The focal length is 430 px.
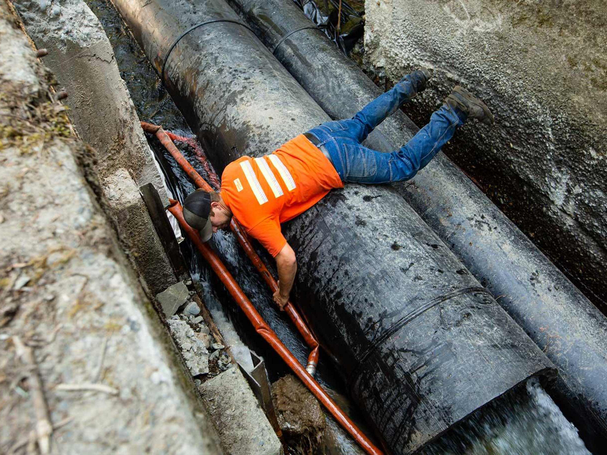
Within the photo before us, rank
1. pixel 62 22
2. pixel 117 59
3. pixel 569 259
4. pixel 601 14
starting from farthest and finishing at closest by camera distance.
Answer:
1. pixel 117 59
2. pixel 569 259
3. pixel 601 14
4. pixel 62 22

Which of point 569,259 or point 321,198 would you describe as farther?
point 569,259

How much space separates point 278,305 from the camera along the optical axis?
3110 mm

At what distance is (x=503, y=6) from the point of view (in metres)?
3.02

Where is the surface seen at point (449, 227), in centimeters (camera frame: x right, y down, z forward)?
(100, 0, 295)

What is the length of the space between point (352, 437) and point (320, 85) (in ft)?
9.20

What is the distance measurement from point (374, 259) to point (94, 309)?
5.50ft

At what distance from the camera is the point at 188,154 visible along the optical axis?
406cm

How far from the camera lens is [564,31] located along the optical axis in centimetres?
273

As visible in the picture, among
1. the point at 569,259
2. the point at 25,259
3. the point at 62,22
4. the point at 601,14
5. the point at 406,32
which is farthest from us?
the point at 406,32

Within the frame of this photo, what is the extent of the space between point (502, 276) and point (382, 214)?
903mm

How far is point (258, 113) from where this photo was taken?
308 cm

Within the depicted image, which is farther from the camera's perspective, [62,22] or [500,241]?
[500,241]

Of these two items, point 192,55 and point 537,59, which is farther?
point 192,55

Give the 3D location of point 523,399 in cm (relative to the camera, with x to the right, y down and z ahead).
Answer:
(117, 91, 228)

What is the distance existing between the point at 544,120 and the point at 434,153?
812 mm

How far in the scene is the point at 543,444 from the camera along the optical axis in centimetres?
219

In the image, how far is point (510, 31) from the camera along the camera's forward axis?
3015 mm

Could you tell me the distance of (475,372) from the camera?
2044mm

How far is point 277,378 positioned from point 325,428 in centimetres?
57

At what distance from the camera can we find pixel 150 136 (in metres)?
3.86

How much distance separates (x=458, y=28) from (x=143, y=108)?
10.3 feet

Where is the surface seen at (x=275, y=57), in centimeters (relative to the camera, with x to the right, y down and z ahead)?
(-27, -165, 413)
